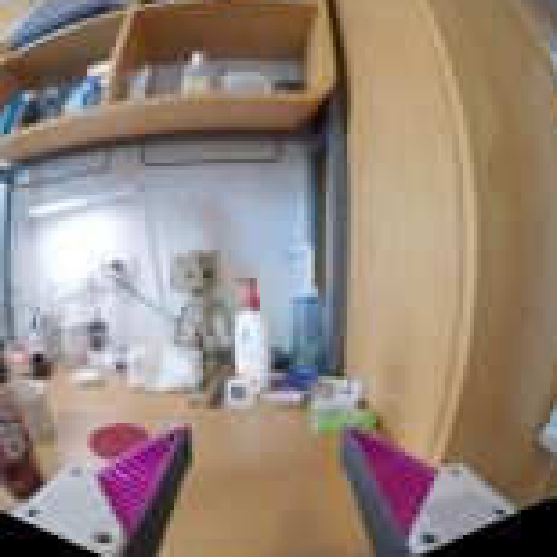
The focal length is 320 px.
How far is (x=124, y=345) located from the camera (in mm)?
742

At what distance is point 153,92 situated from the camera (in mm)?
684

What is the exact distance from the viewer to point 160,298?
29.51 inches

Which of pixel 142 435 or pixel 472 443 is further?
pixel 142 435

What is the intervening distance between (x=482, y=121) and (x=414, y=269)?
19.6 cm

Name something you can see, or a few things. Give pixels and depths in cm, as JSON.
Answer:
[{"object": "wooden desk", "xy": [254, 464], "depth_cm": 33.0}, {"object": "red cap", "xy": [251, 298], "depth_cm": 54.7}]

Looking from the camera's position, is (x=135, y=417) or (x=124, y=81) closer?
(x=135, y=417)

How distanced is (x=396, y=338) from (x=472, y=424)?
0.161 meters

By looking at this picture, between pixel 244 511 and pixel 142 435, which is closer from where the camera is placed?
pixel 244 511

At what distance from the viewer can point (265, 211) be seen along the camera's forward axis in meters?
0.768

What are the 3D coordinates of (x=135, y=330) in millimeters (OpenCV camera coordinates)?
(-367, 130, 747)

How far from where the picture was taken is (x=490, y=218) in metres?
0.238

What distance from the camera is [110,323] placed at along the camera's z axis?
0.733m

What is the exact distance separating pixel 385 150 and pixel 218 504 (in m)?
0.488

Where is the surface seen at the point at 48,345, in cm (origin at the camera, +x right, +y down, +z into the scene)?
(-53.1, 14.4, 57.8)

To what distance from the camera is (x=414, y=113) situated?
317mm

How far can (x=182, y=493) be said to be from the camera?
26.7 cm

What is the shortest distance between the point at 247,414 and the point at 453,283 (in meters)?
0.354
